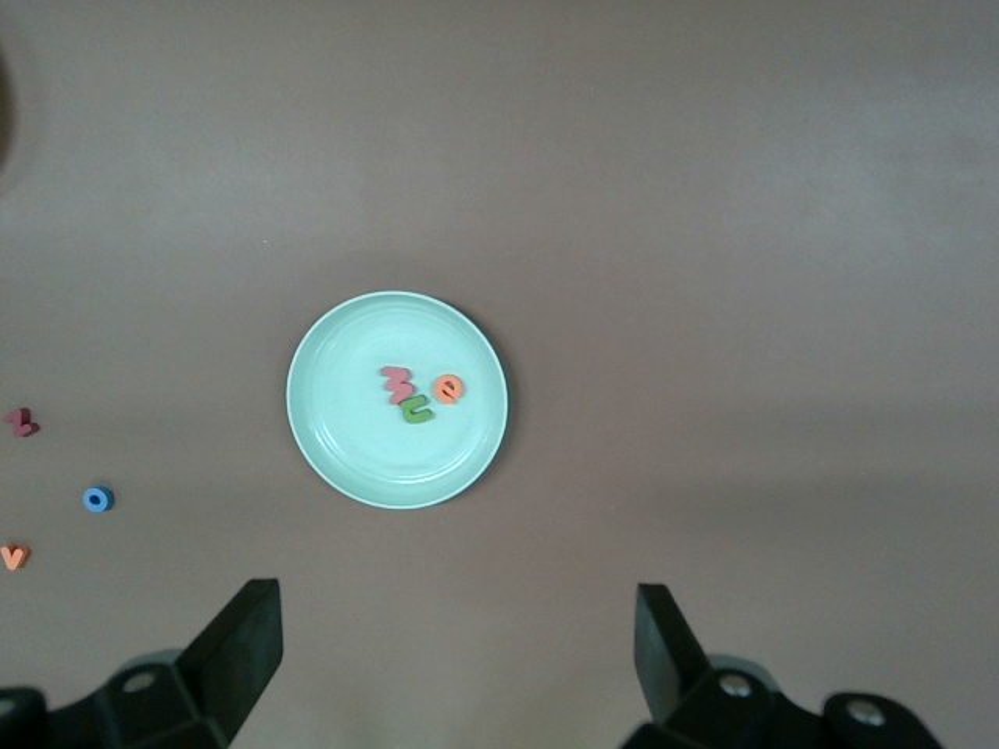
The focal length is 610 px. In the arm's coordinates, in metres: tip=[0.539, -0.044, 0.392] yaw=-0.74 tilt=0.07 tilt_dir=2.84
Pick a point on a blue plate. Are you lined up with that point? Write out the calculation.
Blue plate: pixel (391, 461)
Where the gripper would land: (515, 379)
Error right in the picture ≈ -0.117 m
Error up in the picture ≈ -0.077 m
Picture right, in the arm's axes = (cos(yaw), sin(yaw)) = (cos(-0.74), sin(-0.74)) = (0.738, -0.674)
Picture up, in the arm's axes = (-sin(yaw), cos(yaw)) = (0.674, 0.738)
Move = error right × picture right + error up × picture up = -0.117 × (0.738, -0.674) + (-0.077) × (0.674, 0.738) = (-0.138, 0.022) m
Target = tip + move = (0.539, -0.044) + (-0.138, 0.022) = (0.401, -0.022) m
Distance to move = √((-0.138)² + 0.022²) = 0.140 m
Lined up (within 0.02 m)? 0.140 ≥ 0.02, so no
